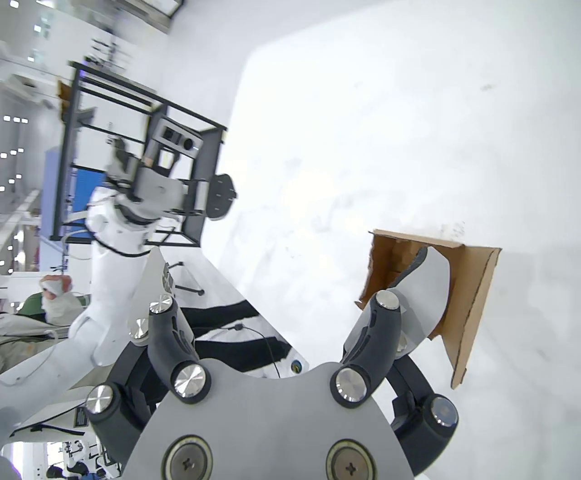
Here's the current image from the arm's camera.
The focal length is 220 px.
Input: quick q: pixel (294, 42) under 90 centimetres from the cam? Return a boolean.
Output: True
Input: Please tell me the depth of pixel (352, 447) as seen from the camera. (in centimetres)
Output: About 4.7 centimetres.
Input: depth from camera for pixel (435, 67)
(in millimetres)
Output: I'd say 259 millimetres.
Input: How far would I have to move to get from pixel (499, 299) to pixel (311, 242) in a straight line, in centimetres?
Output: About 25.8 centimetres, straight-line.
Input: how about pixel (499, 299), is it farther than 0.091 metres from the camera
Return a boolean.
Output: True
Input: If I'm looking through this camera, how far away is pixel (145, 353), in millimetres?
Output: The camera is 84 millimetres from pixel (145, 353).
